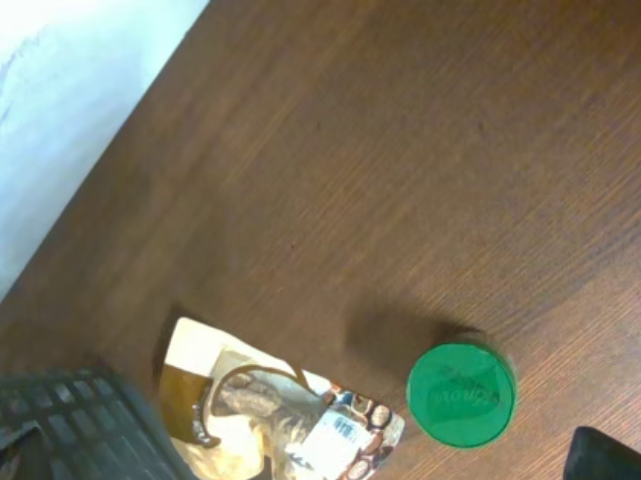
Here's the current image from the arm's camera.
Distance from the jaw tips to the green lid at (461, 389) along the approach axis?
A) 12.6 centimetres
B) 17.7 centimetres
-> B
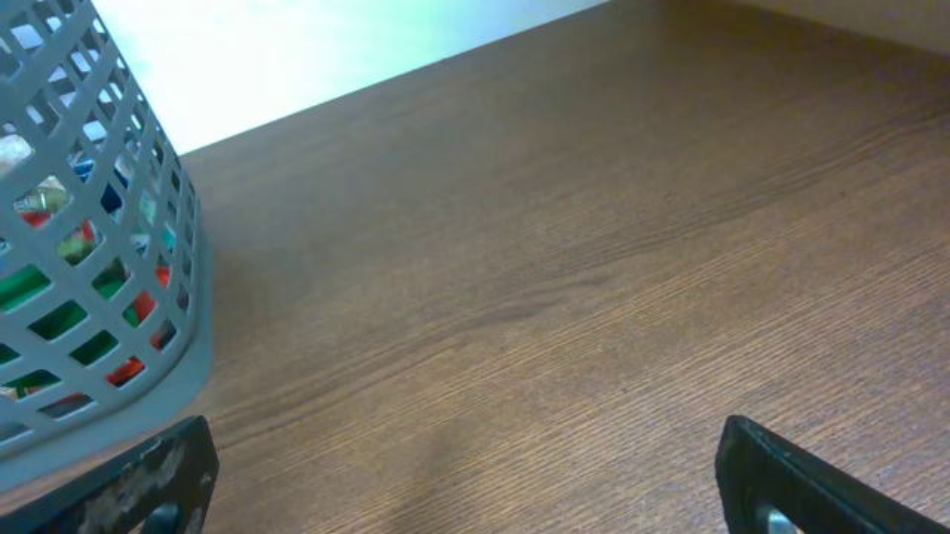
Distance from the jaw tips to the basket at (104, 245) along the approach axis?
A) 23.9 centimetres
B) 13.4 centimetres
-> B
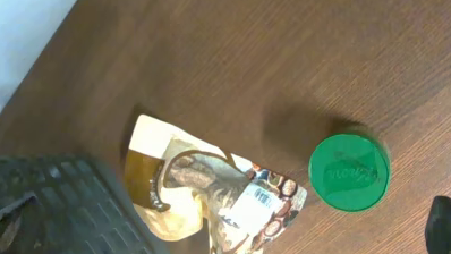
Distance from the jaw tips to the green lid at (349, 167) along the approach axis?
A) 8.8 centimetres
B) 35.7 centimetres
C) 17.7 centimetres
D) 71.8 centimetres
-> C
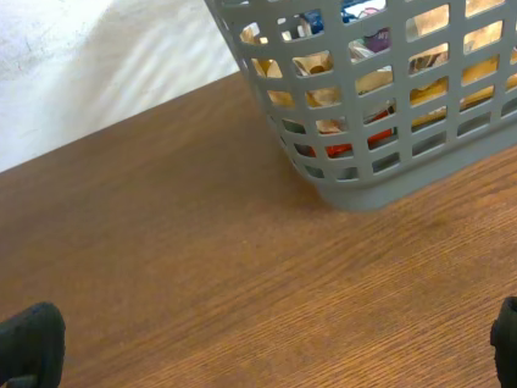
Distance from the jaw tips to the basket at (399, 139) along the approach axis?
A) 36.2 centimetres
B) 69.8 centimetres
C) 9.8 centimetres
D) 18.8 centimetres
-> D
